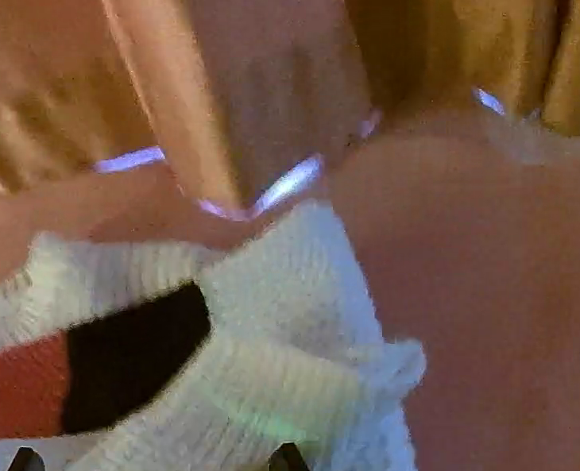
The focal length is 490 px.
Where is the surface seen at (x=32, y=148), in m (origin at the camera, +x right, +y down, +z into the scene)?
(-0.134, -0.051, 0.235)

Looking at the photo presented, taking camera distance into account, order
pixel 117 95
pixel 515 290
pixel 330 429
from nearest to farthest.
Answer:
1. pixel 330 429
2. pixel 515 290
3. pixel 117 95

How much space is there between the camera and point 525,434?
13.7 cm

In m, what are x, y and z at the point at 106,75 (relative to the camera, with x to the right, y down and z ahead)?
(-0.086, -0.083, 0.224)

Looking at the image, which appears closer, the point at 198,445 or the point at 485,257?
the point at 198,445

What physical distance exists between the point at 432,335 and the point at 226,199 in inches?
4.43

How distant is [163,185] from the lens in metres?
0.242

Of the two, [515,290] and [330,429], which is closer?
[330,429]

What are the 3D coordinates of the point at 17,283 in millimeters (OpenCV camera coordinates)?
(-120, 19, 193)

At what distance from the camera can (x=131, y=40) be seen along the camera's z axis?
8.07 inches

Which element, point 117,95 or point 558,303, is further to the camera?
point 117,95

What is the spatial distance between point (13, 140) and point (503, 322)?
0.244 metres

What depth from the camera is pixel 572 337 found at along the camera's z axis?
0.514 ft

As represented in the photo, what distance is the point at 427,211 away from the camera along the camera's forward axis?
0.679 ft

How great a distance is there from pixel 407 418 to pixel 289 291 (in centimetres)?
5.7

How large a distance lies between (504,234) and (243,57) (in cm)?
12.8

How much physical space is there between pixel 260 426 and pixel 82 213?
15.3 centimetres

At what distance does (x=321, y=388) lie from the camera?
0.132 metres

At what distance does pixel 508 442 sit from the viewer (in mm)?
137

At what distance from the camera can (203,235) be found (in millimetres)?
218

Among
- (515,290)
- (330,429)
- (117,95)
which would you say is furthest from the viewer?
(117,95)

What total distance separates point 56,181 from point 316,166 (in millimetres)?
141

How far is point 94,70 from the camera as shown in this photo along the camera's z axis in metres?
0.219
